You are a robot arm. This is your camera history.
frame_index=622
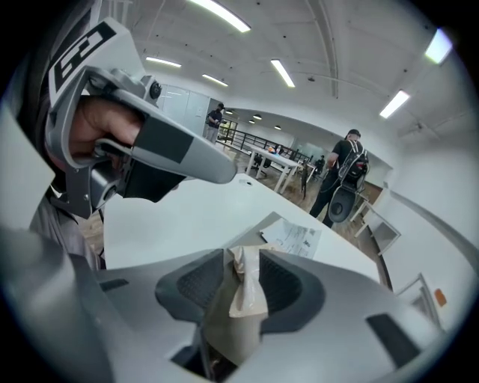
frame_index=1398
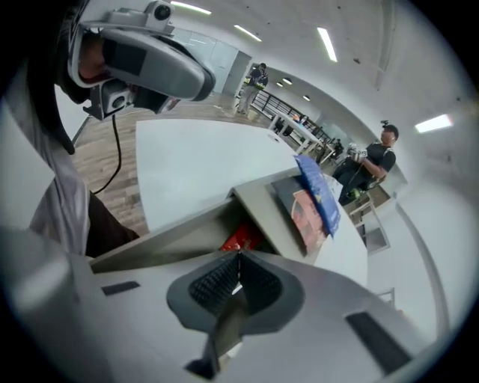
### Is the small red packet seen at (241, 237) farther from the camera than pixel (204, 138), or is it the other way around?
pixel (204, 138)

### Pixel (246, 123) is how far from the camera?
about 109.0 in

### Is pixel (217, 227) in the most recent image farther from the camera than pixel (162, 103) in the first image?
no

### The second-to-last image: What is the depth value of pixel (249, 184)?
about 20.0 in

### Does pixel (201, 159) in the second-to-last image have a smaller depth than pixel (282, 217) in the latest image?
yes

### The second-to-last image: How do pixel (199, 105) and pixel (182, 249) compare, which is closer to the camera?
pixel (182, 249)

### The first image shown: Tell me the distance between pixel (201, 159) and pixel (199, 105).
about 243.7 in

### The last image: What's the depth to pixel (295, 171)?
about 7.8 in

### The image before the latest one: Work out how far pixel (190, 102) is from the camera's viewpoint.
about 155.8 in

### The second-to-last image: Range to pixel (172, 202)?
about 10.8 in

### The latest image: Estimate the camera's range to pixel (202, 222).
about 4.6 in

